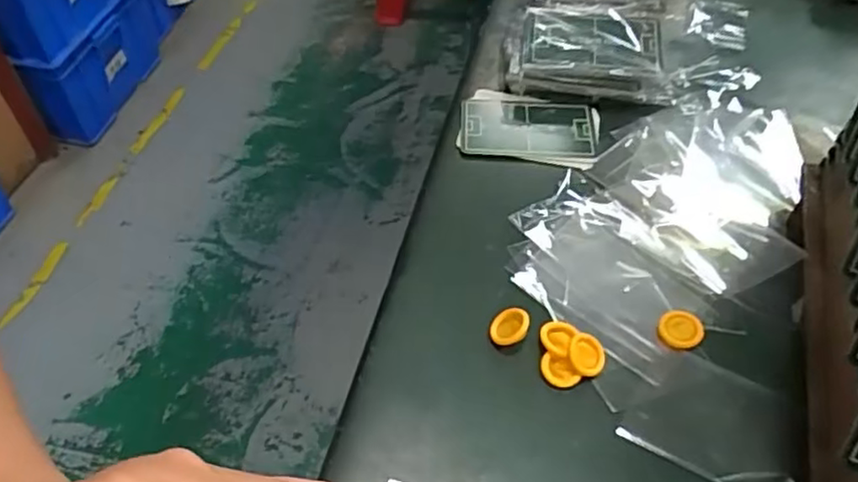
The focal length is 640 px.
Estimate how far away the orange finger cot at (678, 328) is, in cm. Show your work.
Edges: (656, 330), (705, 330)
Physical span ~ 2.4 cm
Apparent span = 705 - 656 = 49 px
Distance = focal length * physical span / apparent span = 640 * 2.4 / 49 = 31.3 cm
